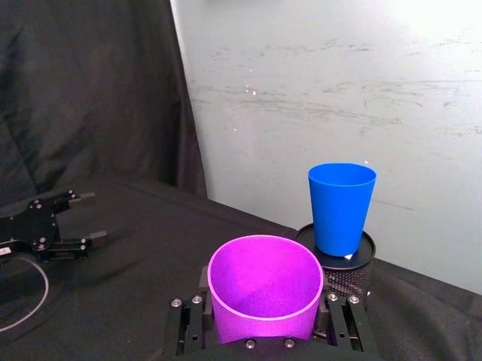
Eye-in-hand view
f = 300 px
<question>Estimate the blue cup's real width, not how big it looks in the image. (Unit: inches)</question>
<answer>~2.0 inches.</answer>
<question>What is the true length of the blue cup, not its size in pixels, in inches?</question>
<answer>~3.8 inches.</answer>
<question>How far does the camera sit from the blue cup, in inches?</question>
<answer>~11.2 inches.</answer>
